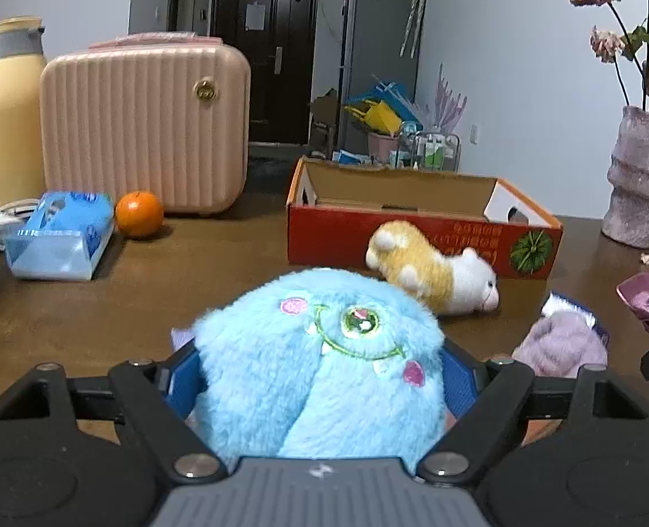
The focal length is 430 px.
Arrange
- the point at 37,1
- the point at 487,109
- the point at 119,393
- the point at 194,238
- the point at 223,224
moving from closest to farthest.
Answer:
the point at 119,393 → the point at 194,238 → the point at 223,224 → the point at 487,109 → the point at 37,1

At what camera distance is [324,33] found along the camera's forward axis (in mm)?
4221

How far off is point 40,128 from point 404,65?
2808 mm

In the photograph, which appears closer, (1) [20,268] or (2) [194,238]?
(1) [20,268]

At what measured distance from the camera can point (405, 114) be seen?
246.8 cm

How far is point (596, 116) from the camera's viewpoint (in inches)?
38.72

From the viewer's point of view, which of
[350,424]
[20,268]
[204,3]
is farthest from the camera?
[204,3]

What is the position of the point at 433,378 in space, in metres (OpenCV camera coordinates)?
(0.033, 0.035, 0.123)

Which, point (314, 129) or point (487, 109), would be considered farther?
point (314, 129)

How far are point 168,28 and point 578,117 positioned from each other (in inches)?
133.65

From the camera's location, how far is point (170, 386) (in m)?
0.101

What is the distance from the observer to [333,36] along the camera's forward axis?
4.250 meters

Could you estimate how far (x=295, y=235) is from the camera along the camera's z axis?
455mm

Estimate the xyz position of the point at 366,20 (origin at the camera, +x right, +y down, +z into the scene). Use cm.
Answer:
(29.8, -170.9, 266.9)

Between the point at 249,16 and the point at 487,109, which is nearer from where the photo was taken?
the point at 487,109

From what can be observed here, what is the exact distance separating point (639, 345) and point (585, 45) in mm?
1066

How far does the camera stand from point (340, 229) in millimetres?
449

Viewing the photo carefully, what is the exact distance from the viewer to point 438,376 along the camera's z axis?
12.5 cm

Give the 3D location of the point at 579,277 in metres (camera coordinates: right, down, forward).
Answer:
(0.337, 0.023, 0.495)

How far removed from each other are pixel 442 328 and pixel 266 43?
15.224ft

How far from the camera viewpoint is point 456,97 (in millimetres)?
2105

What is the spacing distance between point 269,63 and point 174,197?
4360 millimetres

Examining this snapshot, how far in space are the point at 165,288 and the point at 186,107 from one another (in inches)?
9.58
